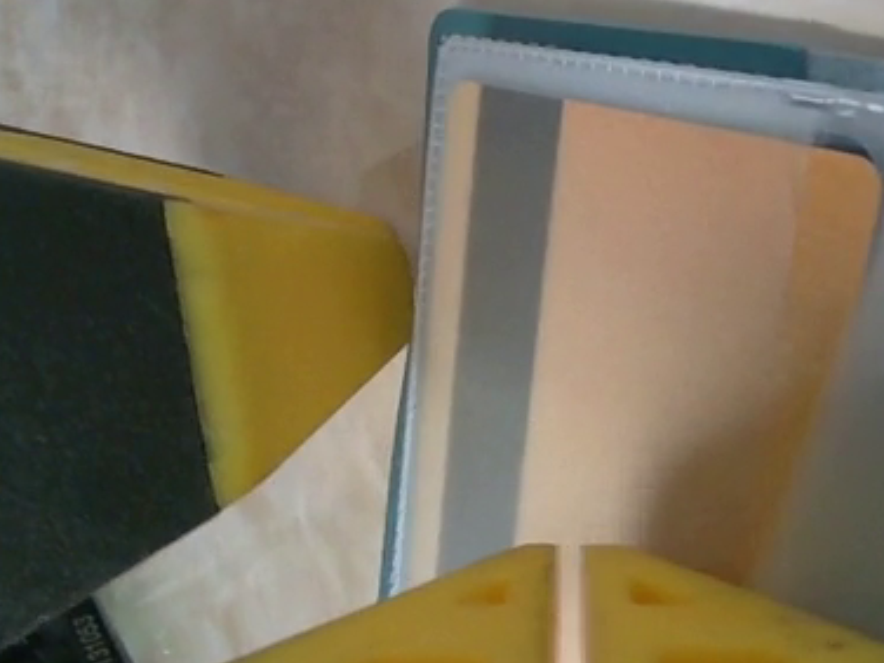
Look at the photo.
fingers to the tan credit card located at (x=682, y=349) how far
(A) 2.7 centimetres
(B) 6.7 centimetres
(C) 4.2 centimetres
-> (A)
